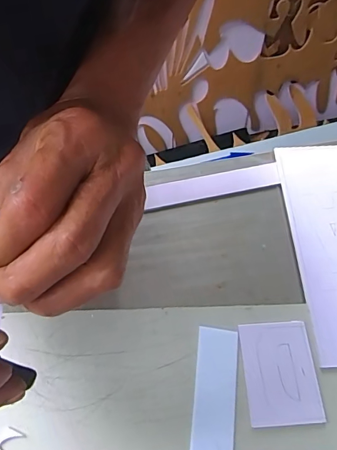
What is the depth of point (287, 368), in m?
0.38
